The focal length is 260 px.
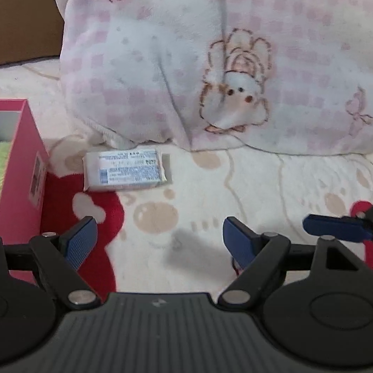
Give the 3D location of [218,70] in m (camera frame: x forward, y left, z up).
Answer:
(0.260, -0.037, 0.123)

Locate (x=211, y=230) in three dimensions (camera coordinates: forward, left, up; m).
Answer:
(0.293, -0.029, -0.050)

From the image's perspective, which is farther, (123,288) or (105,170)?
(105,170)

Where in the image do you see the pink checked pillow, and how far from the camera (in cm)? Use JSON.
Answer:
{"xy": [242, 48], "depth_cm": 26.3}

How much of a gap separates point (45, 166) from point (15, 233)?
102 millimetres

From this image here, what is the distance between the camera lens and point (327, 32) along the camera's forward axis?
0.26 metres

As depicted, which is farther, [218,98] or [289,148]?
[289,148]

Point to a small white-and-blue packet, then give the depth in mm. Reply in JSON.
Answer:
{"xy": [127, 170], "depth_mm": 277}

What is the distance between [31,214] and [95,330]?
0.20 meters

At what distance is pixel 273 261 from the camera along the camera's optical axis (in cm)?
8.6

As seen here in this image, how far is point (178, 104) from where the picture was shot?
0.28 m

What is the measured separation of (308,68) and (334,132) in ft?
0.36

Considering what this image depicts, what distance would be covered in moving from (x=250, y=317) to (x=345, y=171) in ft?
1.36

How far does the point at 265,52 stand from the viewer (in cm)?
27.1

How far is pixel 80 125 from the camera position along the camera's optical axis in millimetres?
279

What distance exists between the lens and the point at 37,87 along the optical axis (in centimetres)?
29.8

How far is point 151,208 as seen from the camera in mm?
287

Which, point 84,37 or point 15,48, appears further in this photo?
point 15,48

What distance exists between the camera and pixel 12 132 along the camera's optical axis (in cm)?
20.9
